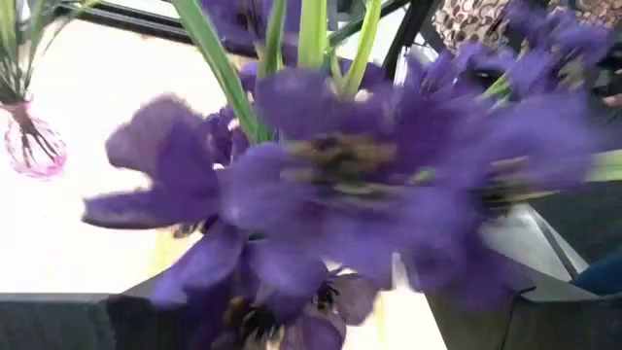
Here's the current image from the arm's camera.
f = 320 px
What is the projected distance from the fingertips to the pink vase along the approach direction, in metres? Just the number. 0.25
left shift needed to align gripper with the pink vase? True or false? True
